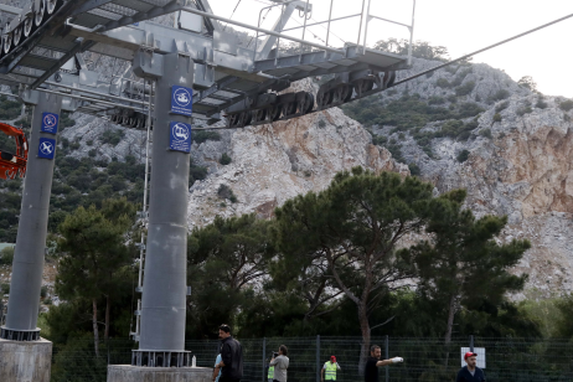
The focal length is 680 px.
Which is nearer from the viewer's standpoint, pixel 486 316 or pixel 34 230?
pixel 34 230

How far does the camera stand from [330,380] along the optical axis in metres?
18.9

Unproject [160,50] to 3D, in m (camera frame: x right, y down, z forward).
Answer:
(-2.32, -2.59, 12.45)

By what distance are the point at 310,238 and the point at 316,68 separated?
14457 mm

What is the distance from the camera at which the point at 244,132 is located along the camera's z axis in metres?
76.4

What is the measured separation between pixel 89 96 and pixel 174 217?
264 inches

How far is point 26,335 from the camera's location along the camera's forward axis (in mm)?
16020

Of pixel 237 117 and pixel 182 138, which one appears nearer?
pixel 182 138

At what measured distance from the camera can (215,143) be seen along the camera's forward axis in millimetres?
75880

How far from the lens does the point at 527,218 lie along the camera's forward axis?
71.1m

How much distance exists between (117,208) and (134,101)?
48.5 ft

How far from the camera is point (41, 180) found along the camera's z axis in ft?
54.6

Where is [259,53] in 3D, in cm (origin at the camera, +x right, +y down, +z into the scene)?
(-56, -284, 1412)

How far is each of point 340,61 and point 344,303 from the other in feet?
59.4

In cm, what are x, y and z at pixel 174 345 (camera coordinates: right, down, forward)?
(-187, 257, 1115)

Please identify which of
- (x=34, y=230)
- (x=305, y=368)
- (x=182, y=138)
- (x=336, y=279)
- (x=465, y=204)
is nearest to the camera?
(x=182, y=138)

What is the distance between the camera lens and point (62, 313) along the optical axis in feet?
94.6

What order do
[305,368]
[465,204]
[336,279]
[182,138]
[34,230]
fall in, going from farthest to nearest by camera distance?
[465,204]
[336,279]
[305,368]
[34,230]
[182,138]

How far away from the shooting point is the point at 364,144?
7907cm

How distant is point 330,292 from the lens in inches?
1375

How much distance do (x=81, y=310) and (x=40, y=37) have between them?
1904cm

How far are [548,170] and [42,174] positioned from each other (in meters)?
65.7
